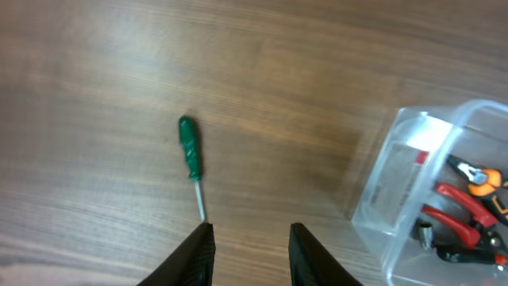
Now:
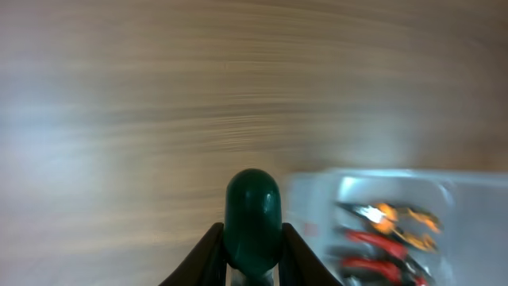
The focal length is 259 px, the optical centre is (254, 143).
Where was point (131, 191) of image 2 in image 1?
[247, 75]
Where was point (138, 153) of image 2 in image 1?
[262, 40]
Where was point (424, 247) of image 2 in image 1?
out of view
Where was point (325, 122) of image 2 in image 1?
[460, 59]
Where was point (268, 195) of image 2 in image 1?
moved
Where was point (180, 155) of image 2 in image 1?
[300, 53]
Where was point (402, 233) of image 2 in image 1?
[500, 204]
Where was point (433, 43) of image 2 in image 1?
out of view
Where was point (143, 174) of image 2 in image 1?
[261, 62]
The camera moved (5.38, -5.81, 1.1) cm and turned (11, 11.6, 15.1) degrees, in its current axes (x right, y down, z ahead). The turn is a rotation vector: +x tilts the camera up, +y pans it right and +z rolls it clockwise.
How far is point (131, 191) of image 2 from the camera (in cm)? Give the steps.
Same point in image 1: (247, 75)
Lens distortion: small
Without the rotation = (247, 75) rotated by (-11, -11.6, -15.1) degrees = (184, 136)
Disparity in y = 136 - 191 = -55 px
Pixels from centre = 136 - 143 = -7 px
Depth = (focal length * move down - pixels from centre * move ahead) / disparity = (259 * (-5.81) - (-7) * 1.1) / (-55) = (-1504.79 - (-7.7)) / (-55) = -1497.09 / (-55) = 27.2 cm
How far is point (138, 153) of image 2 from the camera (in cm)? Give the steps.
Same point in image 1: (262, 40)
Lens distortion: small
Without the rotation = (262, 40) rotated by (-11, -11.6, -15.1) degrees = (190, 100)
Disparity in y = 100 - 153 = -53 px
Pixels from centre = 100 - 143 = -43 px
Depth = (focal length * move down - pixels from centre * move ahead) / disparity = (259 * (-5.81) - (-43) * 1.1) / (-53) = (-1504.79 - (-47.3)) / (-53) = -1457.49 / (-53) = 27.5 cm
